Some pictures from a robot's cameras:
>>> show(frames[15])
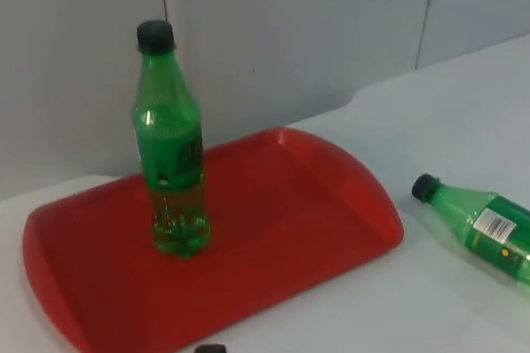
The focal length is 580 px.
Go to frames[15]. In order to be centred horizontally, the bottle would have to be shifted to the right.
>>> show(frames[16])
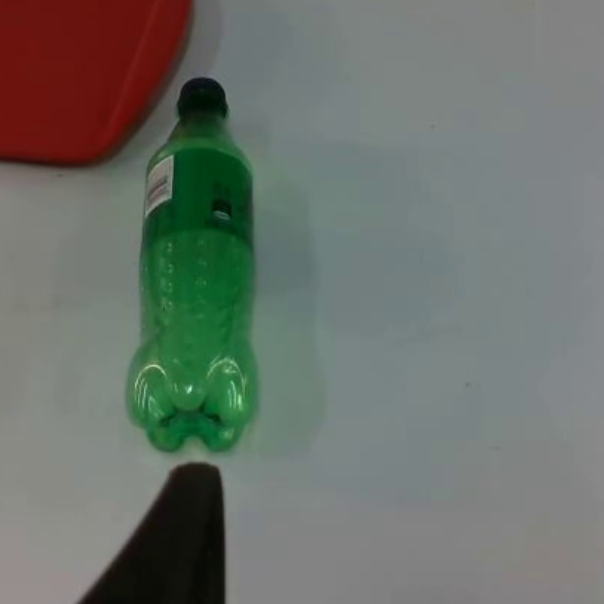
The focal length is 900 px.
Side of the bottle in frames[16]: left.
